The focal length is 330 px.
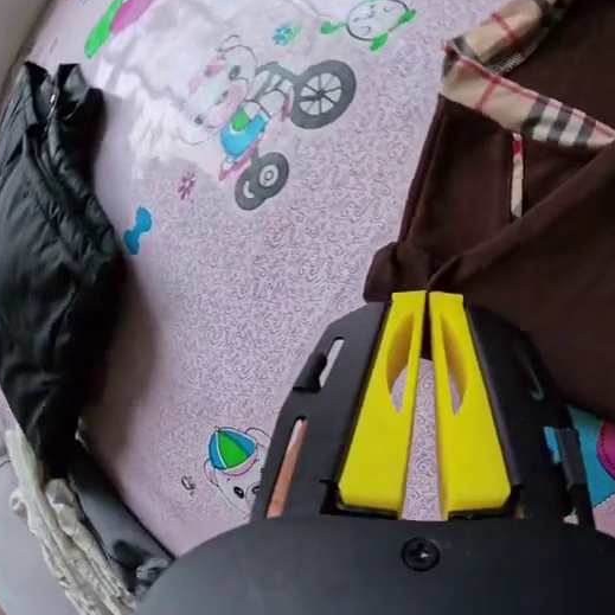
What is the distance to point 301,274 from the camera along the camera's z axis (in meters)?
0.25

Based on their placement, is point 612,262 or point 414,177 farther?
point 414,177

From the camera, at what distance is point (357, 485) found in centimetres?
6.4

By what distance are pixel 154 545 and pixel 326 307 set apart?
47.5cm

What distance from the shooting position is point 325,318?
245 millimetres

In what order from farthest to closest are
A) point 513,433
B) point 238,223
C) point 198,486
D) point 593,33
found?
point 198,486, point 238,223, point 593,33, point 513,433

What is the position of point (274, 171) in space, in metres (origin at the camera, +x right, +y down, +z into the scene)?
(-0.031, -0.107, 0.258)

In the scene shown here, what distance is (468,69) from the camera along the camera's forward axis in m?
0.17

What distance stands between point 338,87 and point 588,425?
0.31 meters

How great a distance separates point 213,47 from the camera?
0.29 metres

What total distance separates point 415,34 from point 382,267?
0.600 feet

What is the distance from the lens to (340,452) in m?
0.07

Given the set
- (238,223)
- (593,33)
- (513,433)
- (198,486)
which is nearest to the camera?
(513,433)

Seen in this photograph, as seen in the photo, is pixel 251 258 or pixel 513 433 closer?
pixel 513 433

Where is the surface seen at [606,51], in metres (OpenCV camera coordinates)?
(0.185, -0.182, 0.119)

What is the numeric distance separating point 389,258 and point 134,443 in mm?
413

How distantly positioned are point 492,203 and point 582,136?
75mm

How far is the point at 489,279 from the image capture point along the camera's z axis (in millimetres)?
180

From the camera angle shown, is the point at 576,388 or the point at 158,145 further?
the point at 158,145

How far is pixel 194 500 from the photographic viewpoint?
36.1 cm

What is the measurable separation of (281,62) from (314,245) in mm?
169

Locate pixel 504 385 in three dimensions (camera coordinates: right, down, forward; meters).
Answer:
(0.049, 0.021, 0.073)

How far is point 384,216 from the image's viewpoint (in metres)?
0.22
